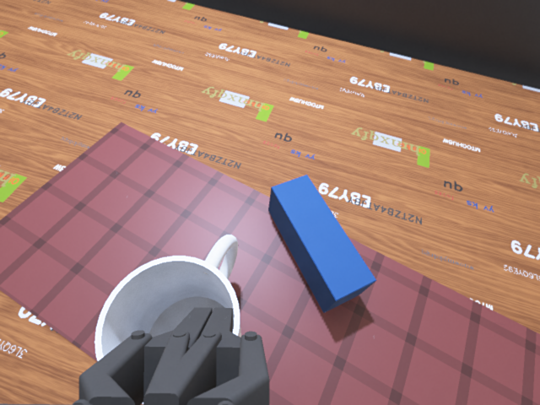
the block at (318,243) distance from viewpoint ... 24.9cm.
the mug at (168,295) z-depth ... 23.4cm.
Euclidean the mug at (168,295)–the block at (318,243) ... 12.7cm.
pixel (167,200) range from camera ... 31.1cm.
